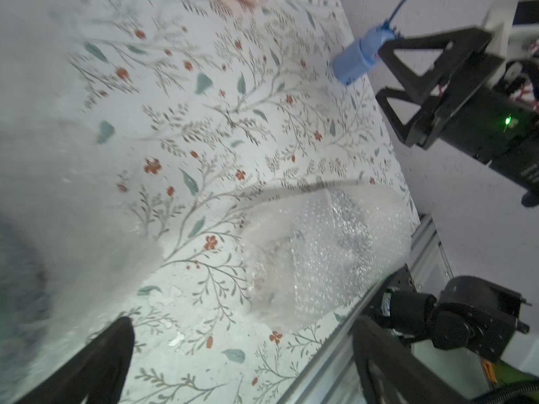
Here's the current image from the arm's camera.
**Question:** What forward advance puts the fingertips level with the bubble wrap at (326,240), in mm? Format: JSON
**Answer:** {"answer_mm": 216}

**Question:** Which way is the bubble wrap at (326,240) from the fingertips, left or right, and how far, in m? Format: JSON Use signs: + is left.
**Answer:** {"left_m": -0.117}

